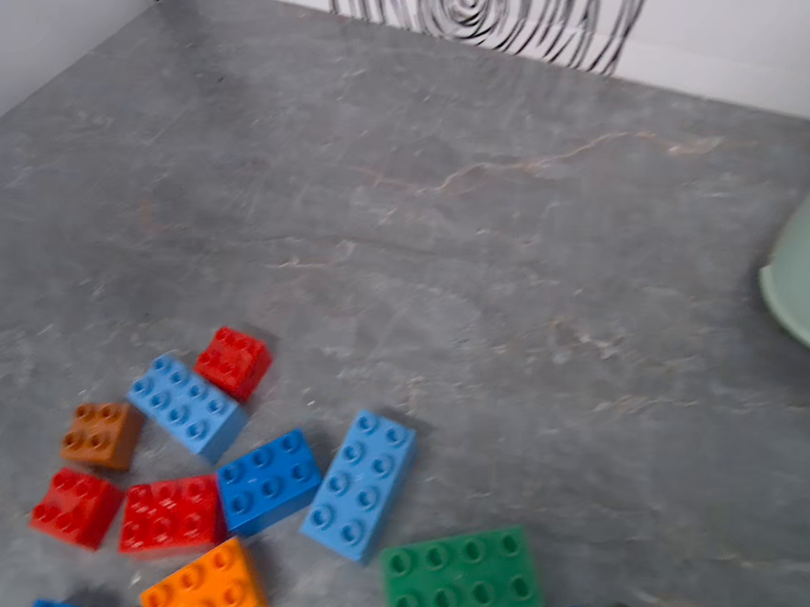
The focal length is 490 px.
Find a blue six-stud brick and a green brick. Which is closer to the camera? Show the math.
Blue six-stud brick: at (269, 484), depth ≈ 24.2 cm
Green brick: at (467, 577), depth ≈ 20.7 cm
Comparison: 20.7 < 24.2
Answer: green brick
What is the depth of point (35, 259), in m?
0.386
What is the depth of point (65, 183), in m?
0.432
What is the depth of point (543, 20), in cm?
42.7
